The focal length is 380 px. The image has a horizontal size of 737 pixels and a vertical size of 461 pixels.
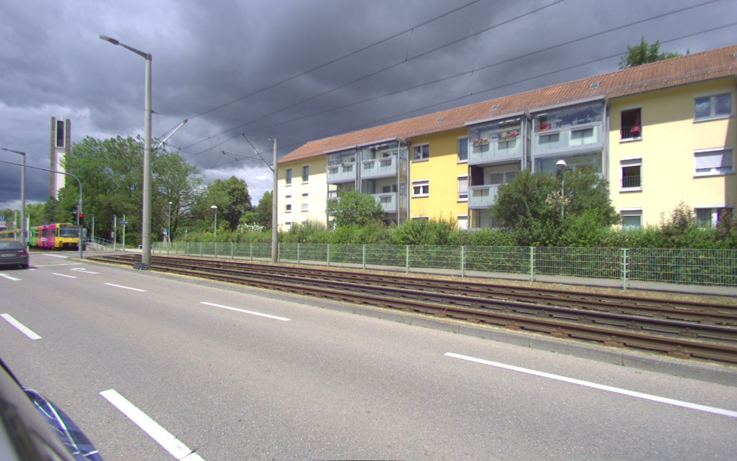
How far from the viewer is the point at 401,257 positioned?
60.9 ft

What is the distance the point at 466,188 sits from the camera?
26112mm

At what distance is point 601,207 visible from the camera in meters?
14.7

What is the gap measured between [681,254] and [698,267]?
55 centimetres

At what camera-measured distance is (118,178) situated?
56833 millimetres

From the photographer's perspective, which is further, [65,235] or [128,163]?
[128,163]

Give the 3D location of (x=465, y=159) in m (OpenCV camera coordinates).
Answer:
(7.06, -4.64, 26.20)

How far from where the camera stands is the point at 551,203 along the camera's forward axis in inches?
599

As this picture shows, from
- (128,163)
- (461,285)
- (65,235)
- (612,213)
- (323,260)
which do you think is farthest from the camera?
(128,163)

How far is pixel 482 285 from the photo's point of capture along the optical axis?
39.3 feet

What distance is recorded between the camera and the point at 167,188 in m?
65.4

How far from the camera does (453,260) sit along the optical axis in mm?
16849

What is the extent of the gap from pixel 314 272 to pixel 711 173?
19.1 metres

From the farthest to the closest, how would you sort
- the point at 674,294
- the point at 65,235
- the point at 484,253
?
the point at 65,235, the point at 484,253, the point at 674,294

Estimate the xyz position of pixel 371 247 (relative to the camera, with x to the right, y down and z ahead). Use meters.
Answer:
(0.48, 0.93, 20.00)

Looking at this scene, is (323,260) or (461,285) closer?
(461,285)

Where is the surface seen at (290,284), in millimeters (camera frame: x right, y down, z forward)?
(-2154, 1599, 11317)

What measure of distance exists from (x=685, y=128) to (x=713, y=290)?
12977mm

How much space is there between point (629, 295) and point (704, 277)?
396 cm

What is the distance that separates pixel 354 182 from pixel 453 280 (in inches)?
691

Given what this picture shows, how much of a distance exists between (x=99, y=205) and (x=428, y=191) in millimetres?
54791

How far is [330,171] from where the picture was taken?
32.1 metres

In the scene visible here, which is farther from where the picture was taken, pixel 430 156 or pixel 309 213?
pixel 309 213
